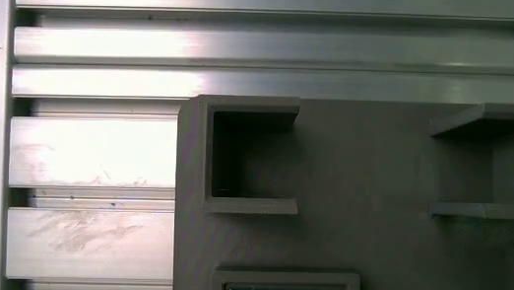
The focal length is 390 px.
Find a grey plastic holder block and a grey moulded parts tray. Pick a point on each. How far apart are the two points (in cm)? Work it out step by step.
Grey plastic holder block: pixel (237, 124), depth ≈ 14.9 cm
Grey moulded parts tray: pixel (318, 184), depth ≈ 16.6 cm
Offset in the image plane ≈ 4.0 cm
Depth offset = 16.6 - 14.9 = 1.7 cm
Straight-line distance = √(offset in the image plane² + depth offset²) = √(4.0² + 1.7²) = 4.3 cm
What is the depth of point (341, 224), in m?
0.165
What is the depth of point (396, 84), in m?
0.173
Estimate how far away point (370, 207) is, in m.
0.165
